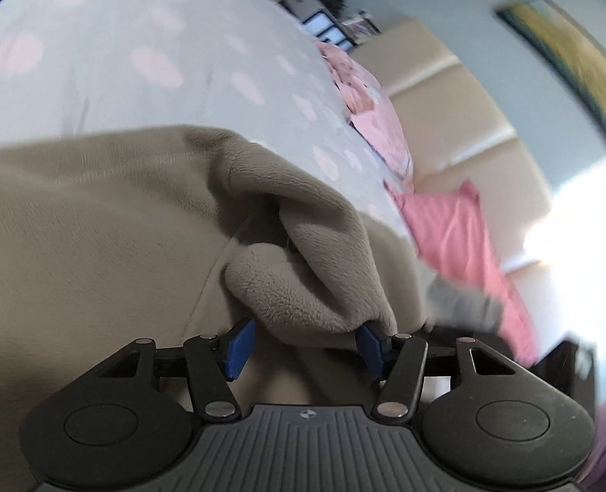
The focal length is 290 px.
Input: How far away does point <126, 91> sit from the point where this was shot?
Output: 20.6 cm.
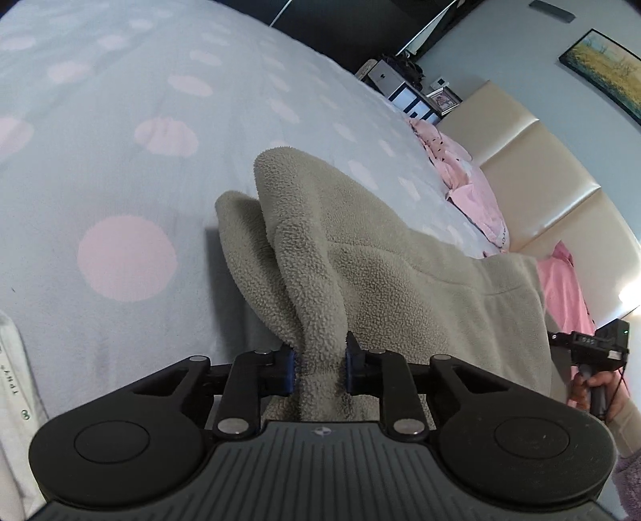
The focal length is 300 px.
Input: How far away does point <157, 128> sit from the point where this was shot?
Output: 25.2 cm.
